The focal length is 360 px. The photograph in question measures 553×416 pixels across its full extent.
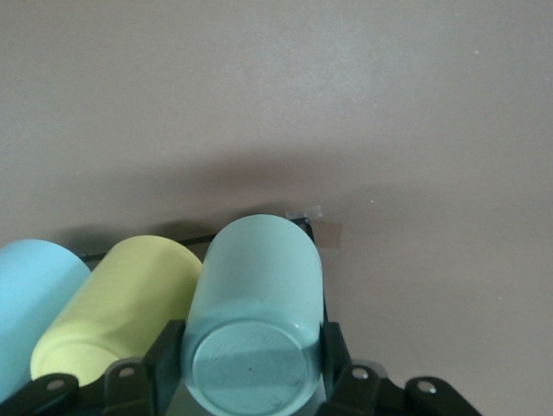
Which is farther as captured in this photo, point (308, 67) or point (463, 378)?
point (463, 378)

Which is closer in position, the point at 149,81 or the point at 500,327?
the point at 149,81

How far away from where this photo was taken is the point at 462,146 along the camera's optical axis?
0.283 metres

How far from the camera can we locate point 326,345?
13.3 cm

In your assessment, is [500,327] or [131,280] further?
[500,327]

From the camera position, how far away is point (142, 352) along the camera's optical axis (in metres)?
0.155

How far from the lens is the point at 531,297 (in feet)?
1.035

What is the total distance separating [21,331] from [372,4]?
0.301 meters

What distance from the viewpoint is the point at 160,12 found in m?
0.261

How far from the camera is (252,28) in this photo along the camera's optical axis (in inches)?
10.35

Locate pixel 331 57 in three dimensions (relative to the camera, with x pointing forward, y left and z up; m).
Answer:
(0.267, -0.042, 0.114)

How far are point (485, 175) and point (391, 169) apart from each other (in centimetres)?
7.9

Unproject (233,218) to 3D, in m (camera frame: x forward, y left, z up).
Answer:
(0.301, 0.036, -0.009)

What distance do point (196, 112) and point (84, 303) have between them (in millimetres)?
168

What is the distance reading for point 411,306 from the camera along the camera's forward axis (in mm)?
319

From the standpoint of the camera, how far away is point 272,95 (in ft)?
0.902

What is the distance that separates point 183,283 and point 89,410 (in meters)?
0.098

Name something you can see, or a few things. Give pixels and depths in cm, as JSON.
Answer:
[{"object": "mint cup", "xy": [254, 328], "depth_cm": 13.2}]
